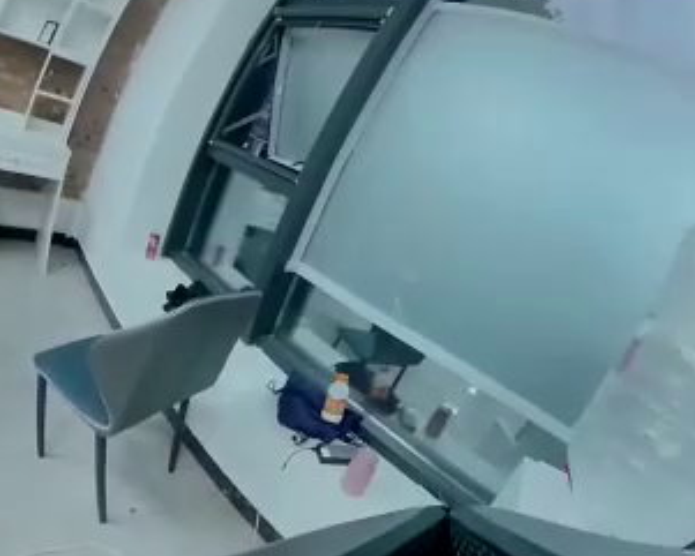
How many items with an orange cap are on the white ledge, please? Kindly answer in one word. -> One
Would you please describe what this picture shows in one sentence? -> The picture shows a tilted view of a room with a grey chair beside a white ledge, where a bottle, a dark blue fabric item and a pink object lie below a large window with dark frames.
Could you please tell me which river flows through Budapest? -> The Danube
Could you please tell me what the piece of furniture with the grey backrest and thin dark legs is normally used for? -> It is normally used for sitting on.
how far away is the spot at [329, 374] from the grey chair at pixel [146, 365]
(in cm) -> 87.4 centimetres
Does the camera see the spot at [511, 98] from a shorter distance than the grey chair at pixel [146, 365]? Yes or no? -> no
